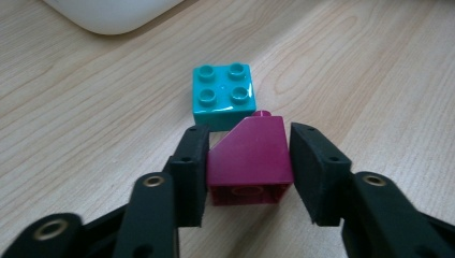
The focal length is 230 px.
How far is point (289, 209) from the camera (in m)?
0.108
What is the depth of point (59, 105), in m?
0.140
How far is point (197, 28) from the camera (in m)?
0.176
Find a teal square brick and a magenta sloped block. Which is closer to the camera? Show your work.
Teal square brick: pixel (223, 92), depth ≈ 11.9 cm
Magenta sloped block: pixel (250, 178), depth ≈ 7.4 cm
Comparison: 7.4 < 11.9
Closer: magenta sloped block
